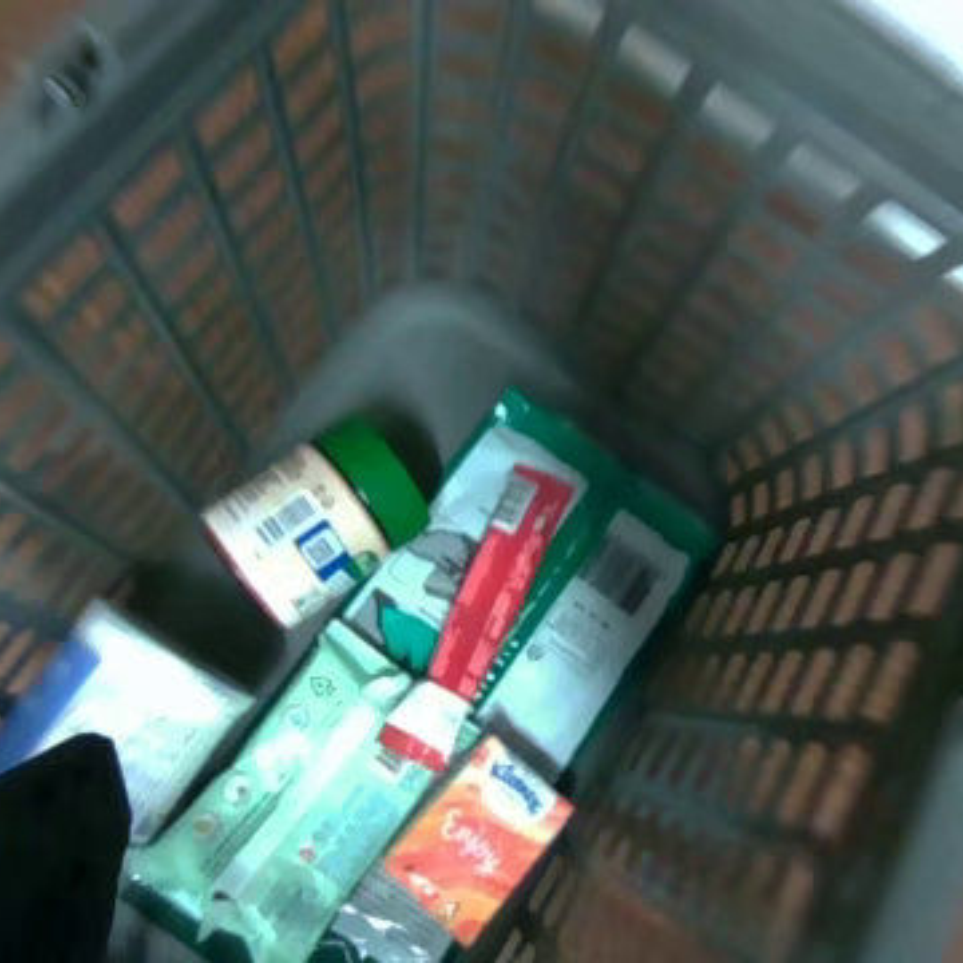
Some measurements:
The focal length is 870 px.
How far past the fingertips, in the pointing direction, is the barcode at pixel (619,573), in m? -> About 0.31 meters.
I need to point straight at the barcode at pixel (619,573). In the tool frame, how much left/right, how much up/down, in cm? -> Right by 3 centimeters and down by 17 centimeters.
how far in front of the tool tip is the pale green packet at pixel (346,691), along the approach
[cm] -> About 25 centimeters.
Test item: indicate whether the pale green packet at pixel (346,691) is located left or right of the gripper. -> Left.
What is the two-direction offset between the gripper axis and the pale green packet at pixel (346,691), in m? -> Left by 0.10 meters and down by 0.19 meters.
